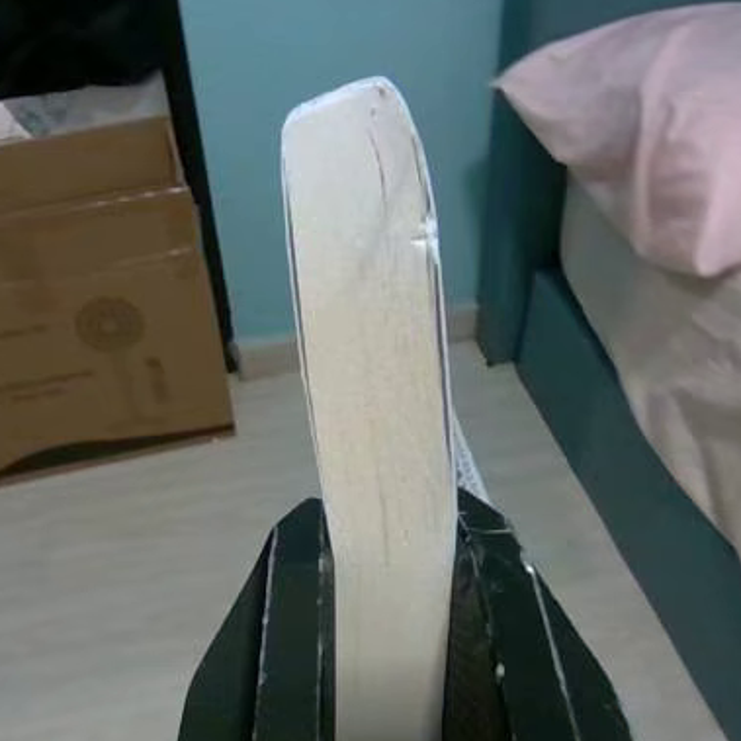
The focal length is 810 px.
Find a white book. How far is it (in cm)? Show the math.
Position in the image: (370, 395)
Edges: (324, 498), (454, 487)
Span in pixels = √((454 − 324)² + (498 − 487)²) = 130 px
Actual span ≈ 1.3 cm
Distance from the camera = focal length × actual span ÷ span in pixels = 810 × 1.3 ÷ 130 = 8.1 cm
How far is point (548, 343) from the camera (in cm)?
109.9
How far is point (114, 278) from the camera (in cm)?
91.6
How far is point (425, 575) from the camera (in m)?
0.081
